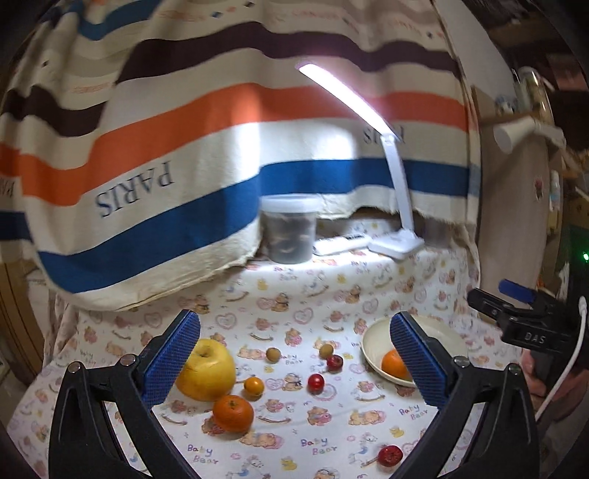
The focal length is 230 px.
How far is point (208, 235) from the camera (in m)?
0.29
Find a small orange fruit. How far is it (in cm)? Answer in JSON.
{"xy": [391, 364], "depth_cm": 26.9}
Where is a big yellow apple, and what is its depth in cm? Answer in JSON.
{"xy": [207, 376], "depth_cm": 22.6}
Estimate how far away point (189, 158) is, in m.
0.27
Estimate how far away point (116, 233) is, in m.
0.25
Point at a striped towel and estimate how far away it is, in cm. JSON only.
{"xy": [150, 120], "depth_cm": 23.9}
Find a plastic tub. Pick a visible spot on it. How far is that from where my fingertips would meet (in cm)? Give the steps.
Where the fingertips would meet: pixel (292, 304), depth ≈ 13.1 cm
Plastic tub: pixel (289, 217), depth ≈ 34.9 cm
Forward = object depth - fingertip depth = 34.9 - 13.1 = 21.8 cm
Right of the fingertips ≈ -0.5 cm
Down from the fingertips ≈ -7.9 cm
Total distance = √(forward² + right² + down²) = √(21.8² + (-0.5)² + (-7.9)²) = 23.2 cm
